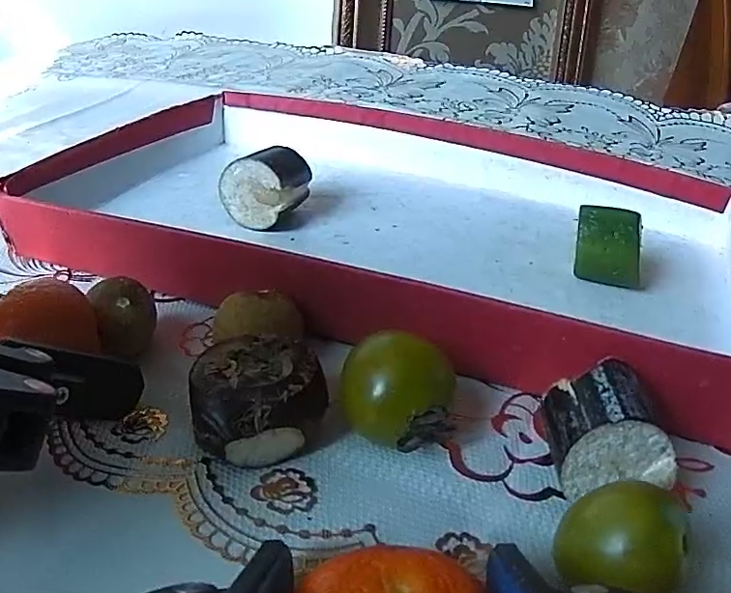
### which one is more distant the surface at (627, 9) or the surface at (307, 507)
the surface at (627, 9)

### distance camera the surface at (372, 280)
9.0in

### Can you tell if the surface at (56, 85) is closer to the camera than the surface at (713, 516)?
no

